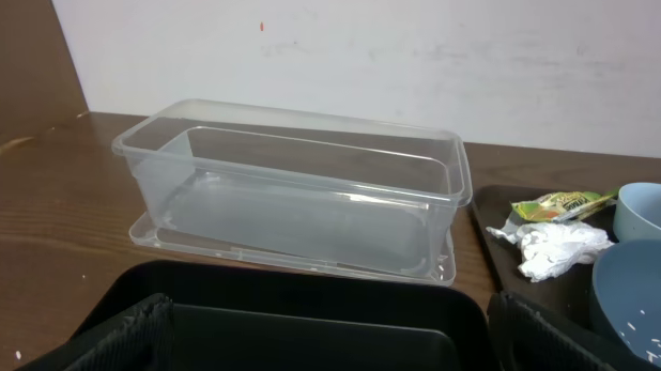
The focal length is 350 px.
> Report the depth value at the plain white wall @ [414, 59].
549 millimeters
> Report the depth value at point [0, 219].
381 millimeters
> Report the depth value at point [549, 330].
68 millimeters
> Report the depth value at point [478, 273].
331 millimeters
> Report the depth value at point [198, 48].
576 millimeters
